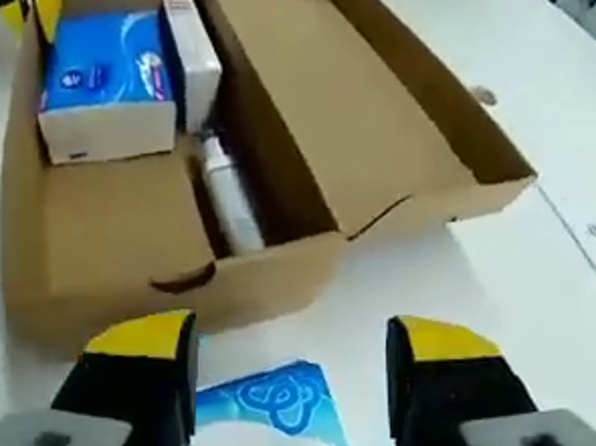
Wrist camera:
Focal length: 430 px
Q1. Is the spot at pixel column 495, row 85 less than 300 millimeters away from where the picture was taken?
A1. no

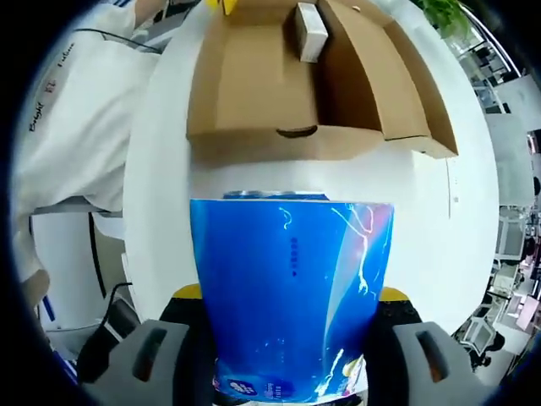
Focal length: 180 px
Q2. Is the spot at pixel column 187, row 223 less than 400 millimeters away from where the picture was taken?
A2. yes

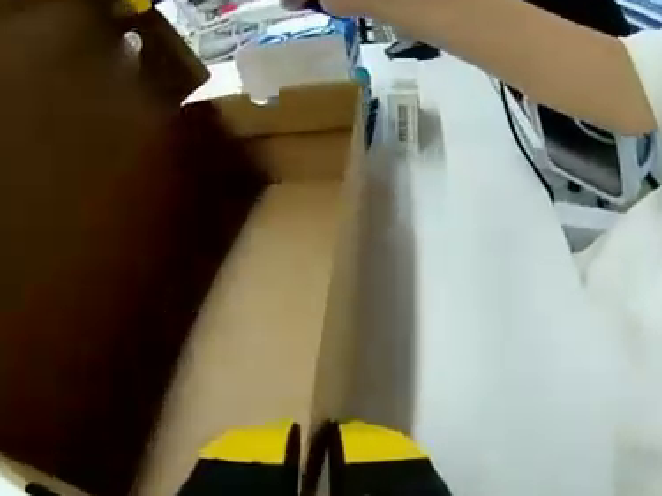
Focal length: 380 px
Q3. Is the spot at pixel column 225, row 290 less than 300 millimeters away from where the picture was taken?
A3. yes

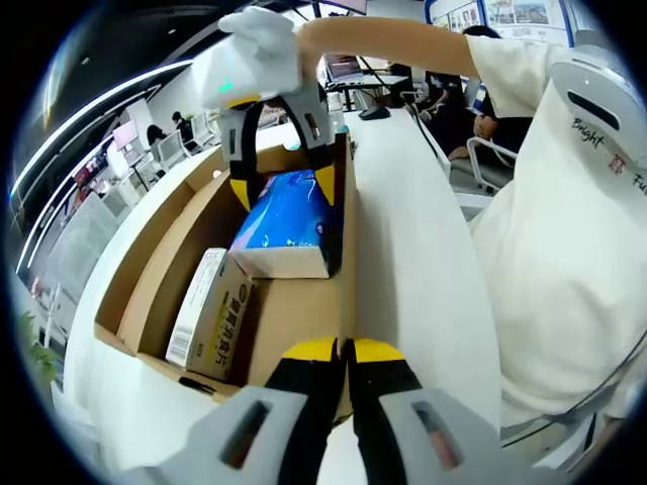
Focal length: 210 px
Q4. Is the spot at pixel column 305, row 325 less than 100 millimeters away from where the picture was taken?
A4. no

